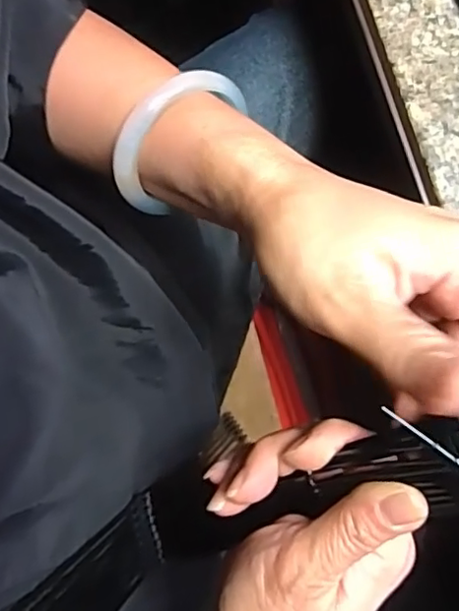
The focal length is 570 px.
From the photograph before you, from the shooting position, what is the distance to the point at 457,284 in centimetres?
17.5

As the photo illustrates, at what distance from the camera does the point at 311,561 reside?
0.733ft

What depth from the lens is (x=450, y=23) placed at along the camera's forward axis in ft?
0.905

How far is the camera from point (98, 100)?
25.4 cm

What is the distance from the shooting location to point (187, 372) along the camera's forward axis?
1.239ft

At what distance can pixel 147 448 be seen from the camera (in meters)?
0.370

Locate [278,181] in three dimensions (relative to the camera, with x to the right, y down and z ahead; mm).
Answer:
(18, -46, 197)

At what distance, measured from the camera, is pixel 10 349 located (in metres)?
0.231

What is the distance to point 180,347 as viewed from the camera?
0.365 meters

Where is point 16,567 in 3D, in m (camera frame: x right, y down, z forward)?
(-0.074, 0.091, 0.258)

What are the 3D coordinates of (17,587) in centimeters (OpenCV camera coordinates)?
(-7.3, 9.8, 25.8)

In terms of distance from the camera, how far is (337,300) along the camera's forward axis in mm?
173
